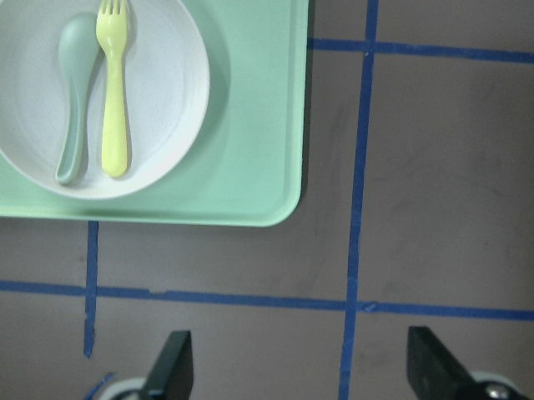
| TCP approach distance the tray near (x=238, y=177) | 0.200 meters |
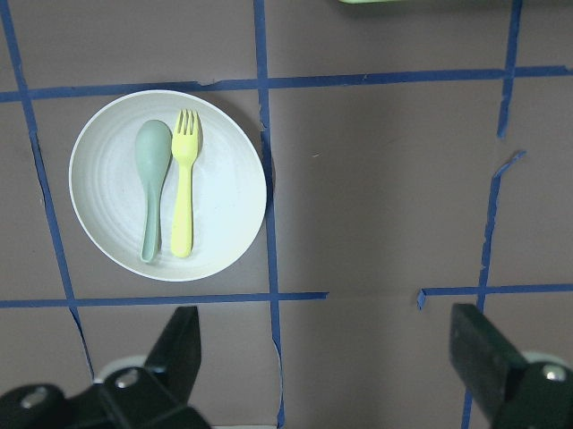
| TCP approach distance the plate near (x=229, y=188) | 0.291 meters |
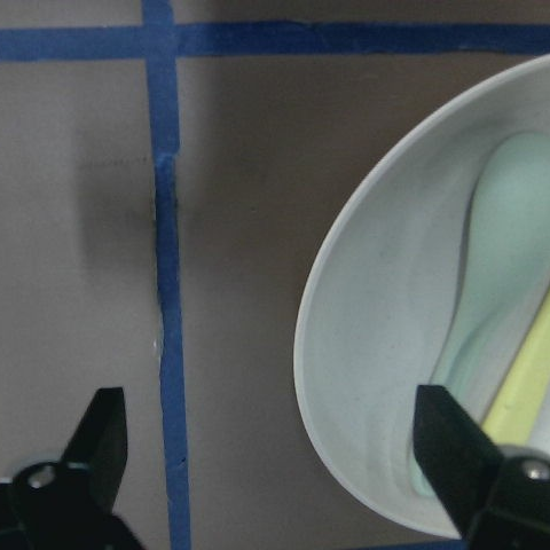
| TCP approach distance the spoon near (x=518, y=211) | 0.053 meters |
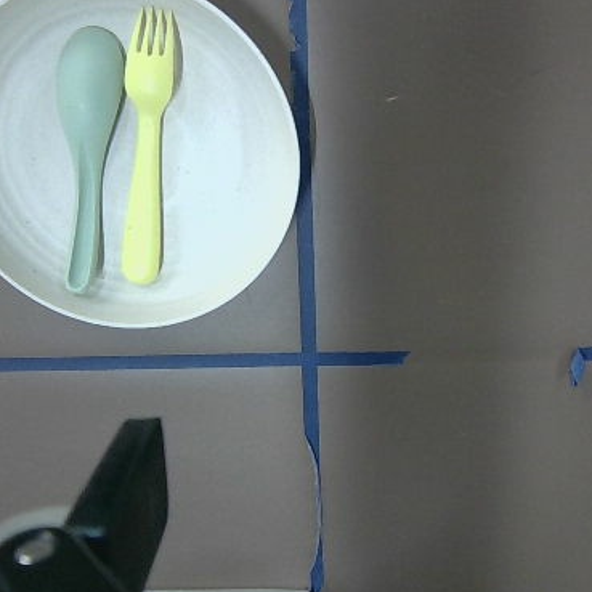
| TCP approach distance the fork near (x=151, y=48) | 0.263 meters |
